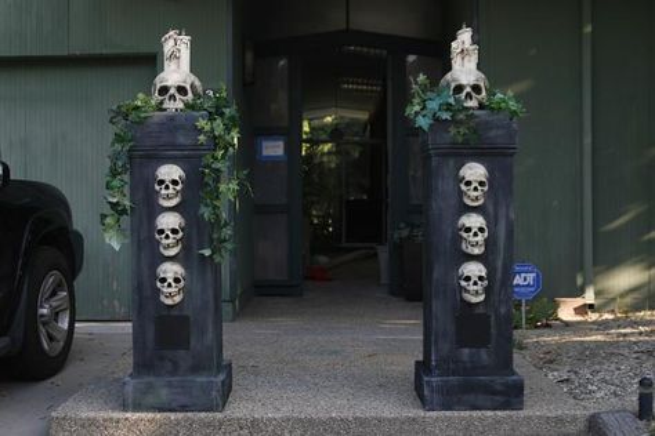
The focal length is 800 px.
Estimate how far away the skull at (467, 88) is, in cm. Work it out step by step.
Opposite edges: (445, 74), (480, 105)
Actual span ≈ 26.3 cm
Span in pixels = √((480 − 445)² + (105 − 74)²) = 47 px
Depth = focal length × actual span ÷ span in pixels = 800 × 26.3 ÷ 47 = 447.7 cm
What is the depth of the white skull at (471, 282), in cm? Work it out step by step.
Opposite edges: (473, 260), (473, 303)
Actual span ≈ 24.1 cm
Span in pixels = 303 − 260 = 43 px
Depth = focal length × actual span ÷ span in pixels = 800 × 24.1 ÷ 43 = 448.4 cm
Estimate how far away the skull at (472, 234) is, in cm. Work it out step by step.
Opposite edges: (473, 212), (473, 255)
Actual span ≈ 24.0 cm
Span in pixels = 255 − 212 = 43 px
Depth = focal length × actual span ÷ span in pixels = 800 × 24.0 ÷ 43 = 446.5 cm
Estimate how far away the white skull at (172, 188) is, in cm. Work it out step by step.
Opposite edges: (169, 163), (169, 207)
Actual span ≈ 24.1 cm
Span in pixels = 207 − 163 = 44 px
Depth = focal length × actual span ÷ span in pixels = 800 × 24.1 ÷ 44 = 438.2 cm
